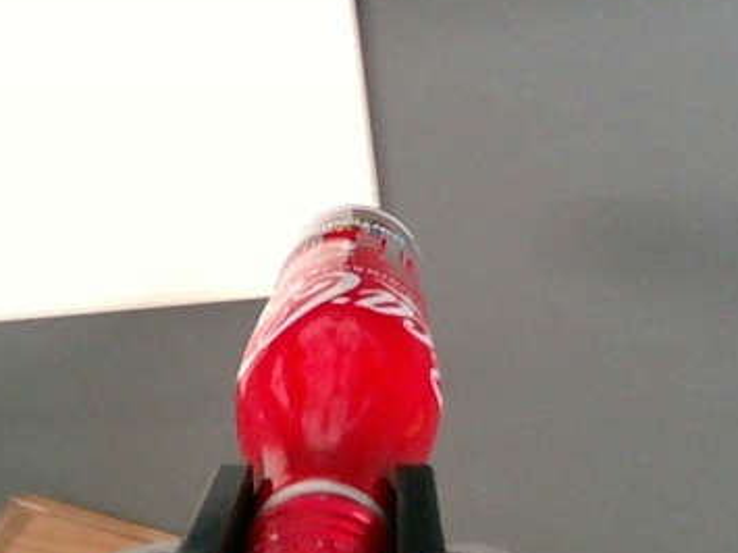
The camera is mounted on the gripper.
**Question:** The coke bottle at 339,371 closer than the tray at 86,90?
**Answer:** Yes

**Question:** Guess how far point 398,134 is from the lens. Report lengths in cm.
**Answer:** 52.6 cm

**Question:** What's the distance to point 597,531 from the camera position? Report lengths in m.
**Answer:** 0.603 m

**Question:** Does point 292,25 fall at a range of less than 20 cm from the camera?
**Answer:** No

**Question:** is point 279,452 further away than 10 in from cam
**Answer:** No

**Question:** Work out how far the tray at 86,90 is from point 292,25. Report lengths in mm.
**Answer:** 146 mm

